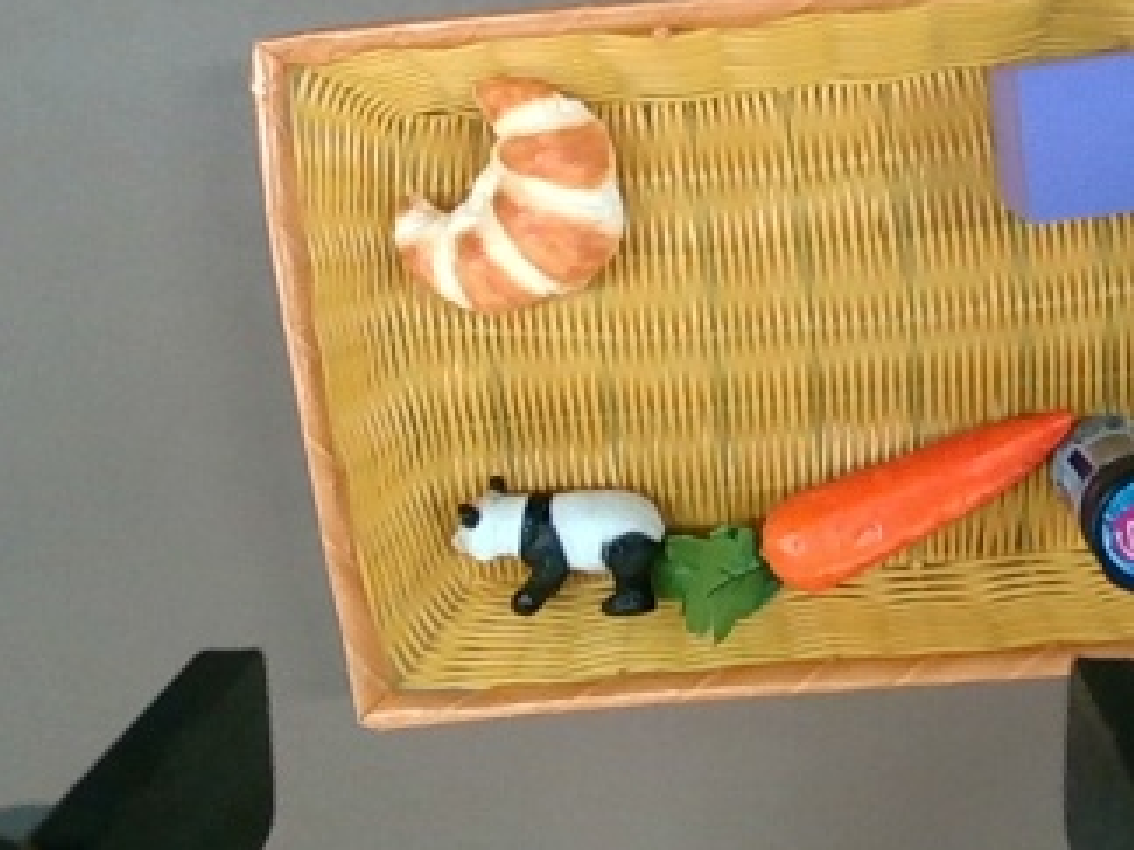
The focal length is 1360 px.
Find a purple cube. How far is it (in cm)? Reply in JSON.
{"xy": [1079, 124], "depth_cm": 52.2}
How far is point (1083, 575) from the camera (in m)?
0.584
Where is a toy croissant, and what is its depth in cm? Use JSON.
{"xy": [537, 229], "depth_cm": 54.4}
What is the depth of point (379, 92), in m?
0.567
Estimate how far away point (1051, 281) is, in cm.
59.1
